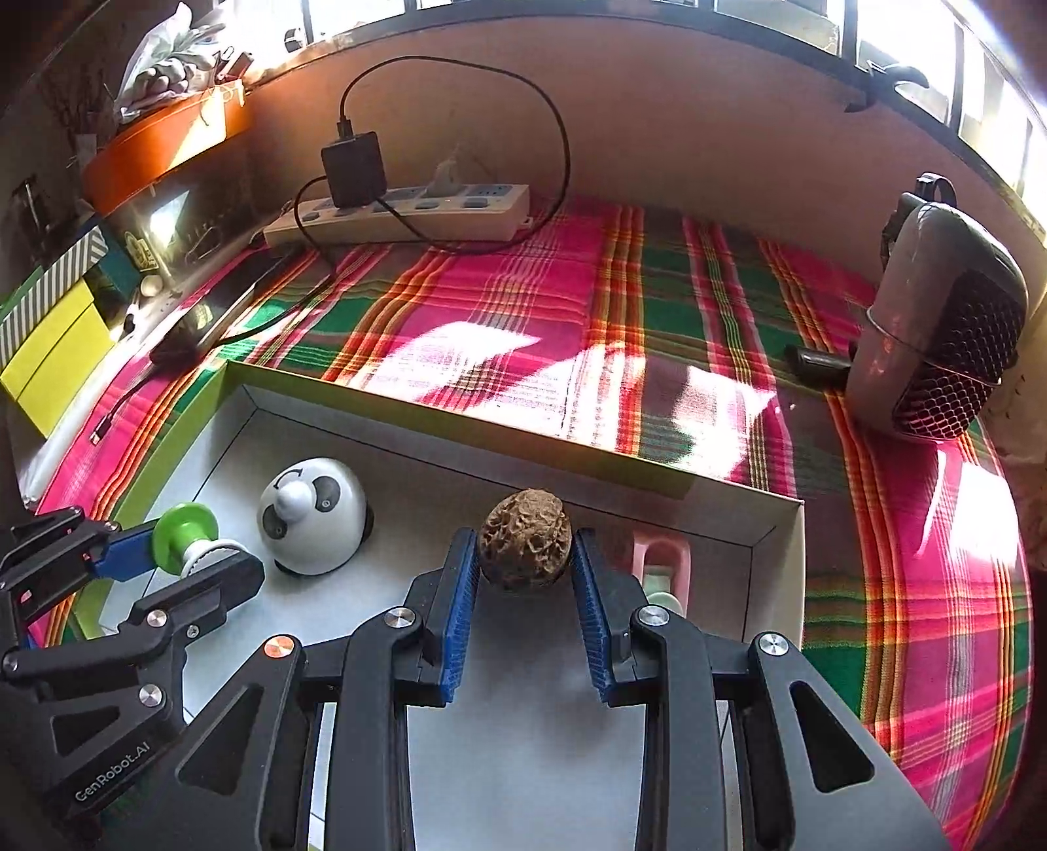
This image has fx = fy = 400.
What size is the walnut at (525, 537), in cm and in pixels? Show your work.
True size ~ 2.8 cm
Opposite edges: (525, 489), (525, 588)
Size in the image = 588 - 489 = 99 px
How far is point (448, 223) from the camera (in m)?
0.267
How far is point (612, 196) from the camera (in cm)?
33.0
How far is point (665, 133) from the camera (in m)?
0.264
